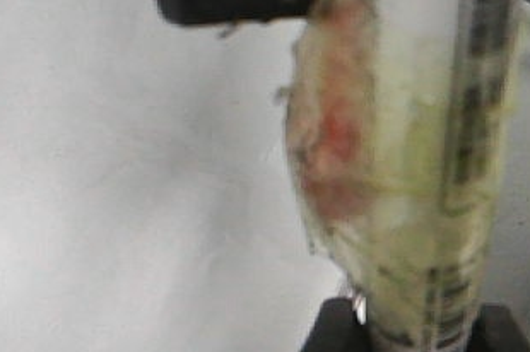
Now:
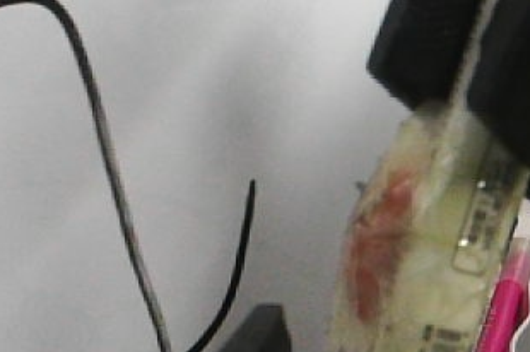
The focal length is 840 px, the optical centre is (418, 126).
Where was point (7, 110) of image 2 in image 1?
out of view
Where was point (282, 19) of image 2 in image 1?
out of view
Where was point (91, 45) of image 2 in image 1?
out of view
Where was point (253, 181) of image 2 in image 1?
out of view
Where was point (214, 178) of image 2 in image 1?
out of view
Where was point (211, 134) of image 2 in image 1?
out of view
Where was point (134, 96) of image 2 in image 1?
out of view
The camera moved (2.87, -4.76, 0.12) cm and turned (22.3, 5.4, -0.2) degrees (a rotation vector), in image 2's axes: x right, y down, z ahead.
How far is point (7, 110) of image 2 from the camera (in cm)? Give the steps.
In image 1: out of view, so can't triangulate
Depth by eye: about 17.9 cm
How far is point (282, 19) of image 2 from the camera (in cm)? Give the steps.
In image 1: out of view, so can't triangulate
Depth by eye: about 25.9 cm
